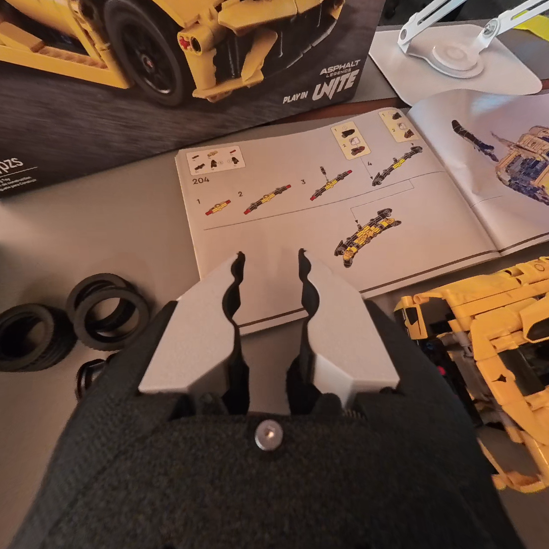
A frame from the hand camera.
the half-built yellow lego car at <487, 353> depth from viewpoint	14 centimeters
far object the spot at pixel <477, 65> vs the open instruction booklet at <326, 208>	the spot at pixel <477, 65>
the spot at pixel <341, 190> distance to camera	23 centimeters
3D dist the half-built yellow lego car at <487, 353> to the open instruction booklet at <326, 208>	16 centimeters
